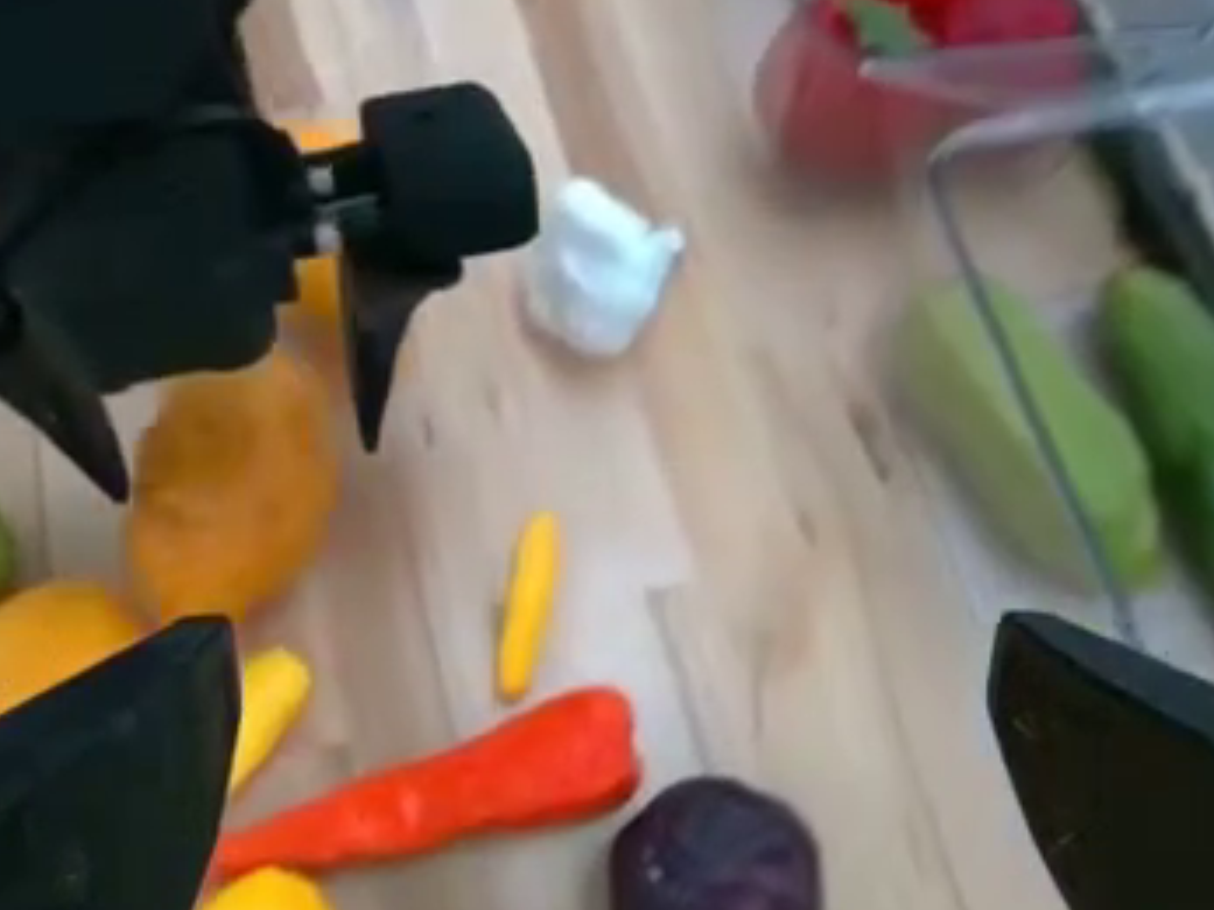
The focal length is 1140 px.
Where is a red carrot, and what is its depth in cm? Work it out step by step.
Position in the image: (547, 768)
Opposite edges: (298, 867), (632, 733)
Size in pixels = √((632 − 298)² + (867 − 733)²) = 360 px
Physical size ≈ 10.9 cm
Distance from the camera = focal length × physical size ÷ size in pixels = 1140 × 10.9 ÷ 360 = 34.5 cm
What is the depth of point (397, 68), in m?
0.486
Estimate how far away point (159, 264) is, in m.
0.233
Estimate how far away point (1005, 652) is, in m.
0.104
